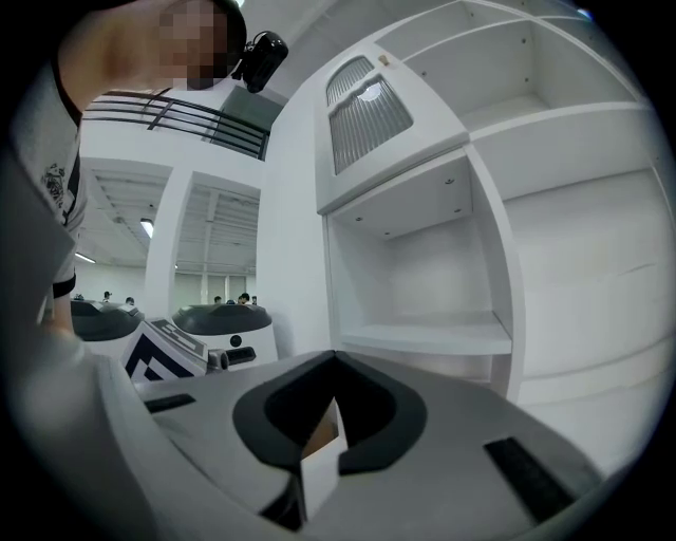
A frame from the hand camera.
| lens-to-point [344, 228] distance | 0.339 m |
| lens-to-point [236, 194] distance | 1.747 m |
| lens-to-point [417, 281] distance | 0.405 m |
| lens-to-point [203, 287] distance | 4.604 m |
| lens-to-point [345, 275] distance | 0.317 m |
| lens-to-point [464, 290] distance | 0.319 m |
